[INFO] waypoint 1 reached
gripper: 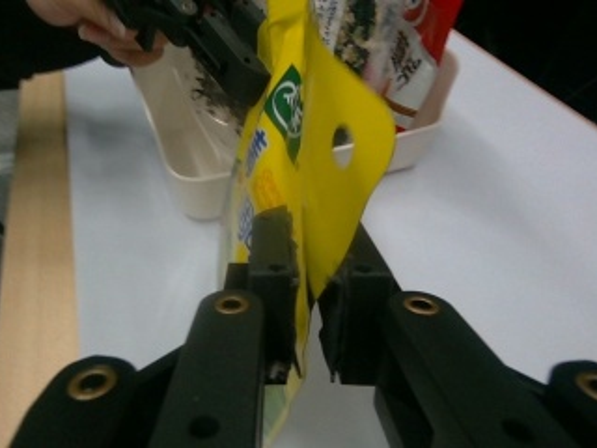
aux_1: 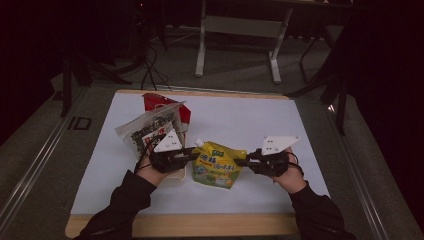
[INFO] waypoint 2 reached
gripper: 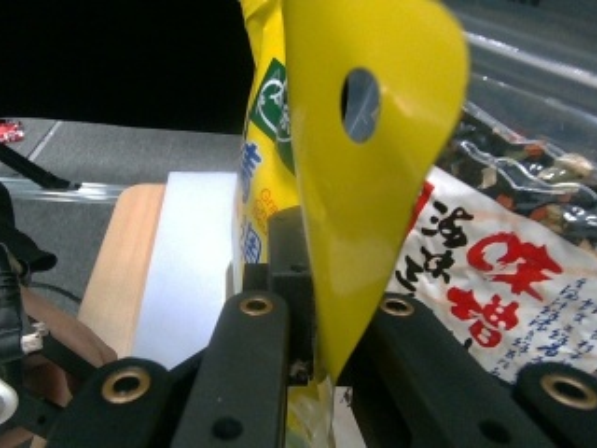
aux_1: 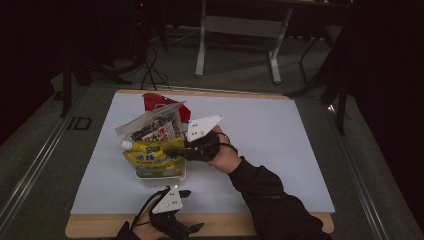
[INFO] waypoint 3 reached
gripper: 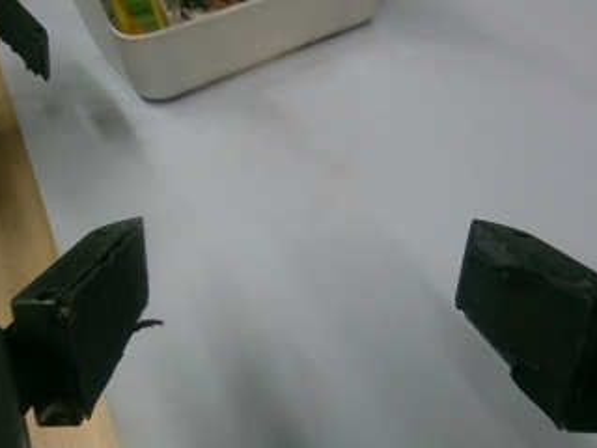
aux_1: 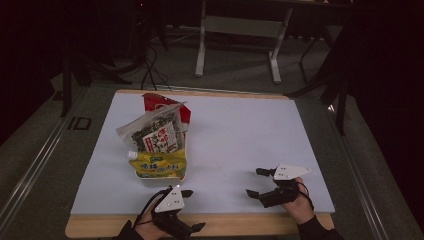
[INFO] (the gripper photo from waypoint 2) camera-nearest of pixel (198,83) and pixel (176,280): Pixel (176,280).
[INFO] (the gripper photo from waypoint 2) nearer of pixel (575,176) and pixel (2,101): Pixel (575,176).
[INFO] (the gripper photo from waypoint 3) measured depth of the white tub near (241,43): 27.1 cm.
